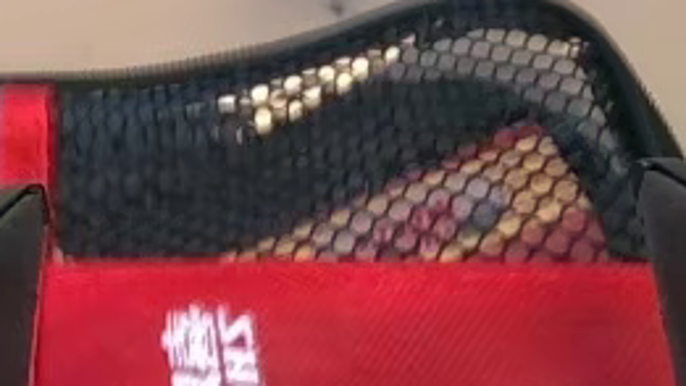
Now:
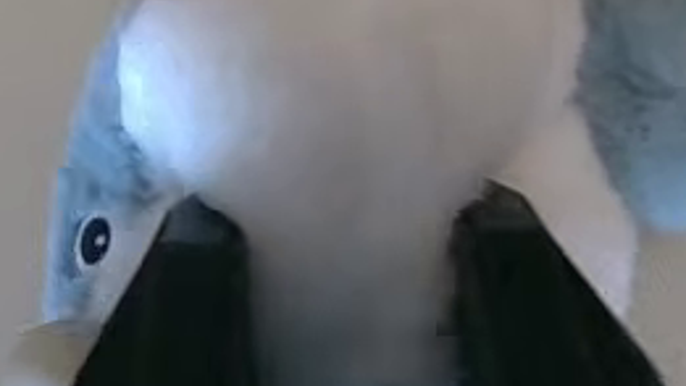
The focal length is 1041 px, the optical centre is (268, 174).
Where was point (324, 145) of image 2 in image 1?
out of view
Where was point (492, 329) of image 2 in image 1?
on the gripper
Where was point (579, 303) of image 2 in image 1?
on the gripper
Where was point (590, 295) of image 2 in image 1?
on the gripper
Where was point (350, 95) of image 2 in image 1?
out of view
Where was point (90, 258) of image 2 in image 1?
out of view
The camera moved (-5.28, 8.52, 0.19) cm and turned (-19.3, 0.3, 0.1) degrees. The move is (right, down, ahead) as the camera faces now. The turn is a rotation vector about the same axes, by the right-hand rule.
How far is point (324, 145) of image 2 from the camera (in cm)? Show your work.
Match in image 1: out of view, so can't triangulate
Estimated depth ≈ 10.7 cm
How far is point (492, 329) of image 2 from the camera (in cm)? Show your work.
Match in image 1: it moves with the camera, so can't triangulate
Estimated depth ≈ 9.1 cm
